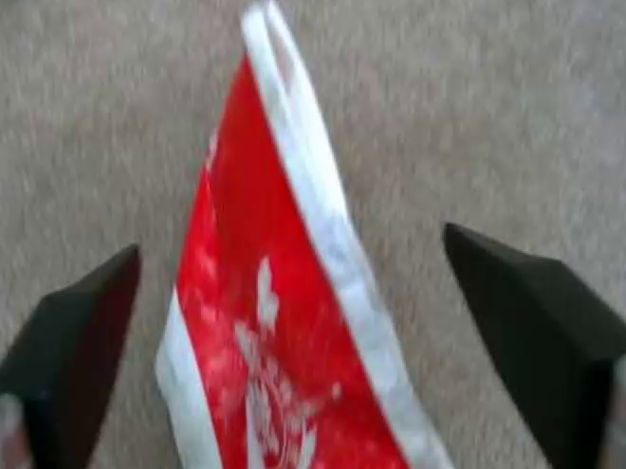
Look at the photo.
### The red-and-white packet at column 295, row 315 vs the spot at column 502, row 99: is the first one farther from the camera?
nope

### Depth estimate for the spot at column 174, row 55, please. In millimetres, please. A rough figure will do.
206 mm

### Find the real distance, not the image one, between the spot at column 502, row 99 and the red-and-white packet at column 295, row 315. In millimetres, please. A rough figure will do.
186 mm

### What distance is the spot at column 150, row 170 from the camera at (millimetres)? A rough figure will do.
191 mm

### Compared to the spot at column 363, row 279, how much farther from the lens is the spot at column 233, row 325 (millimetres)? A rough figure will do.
22 mm

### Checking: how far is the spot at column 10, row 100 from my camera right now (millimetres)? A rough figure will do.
177 mm

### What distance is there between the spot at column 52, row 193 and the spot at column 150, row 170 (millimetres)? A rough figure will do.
39 mm

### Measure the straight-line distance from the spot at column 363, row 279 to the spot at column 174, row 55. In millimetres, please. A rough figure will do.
128 mm

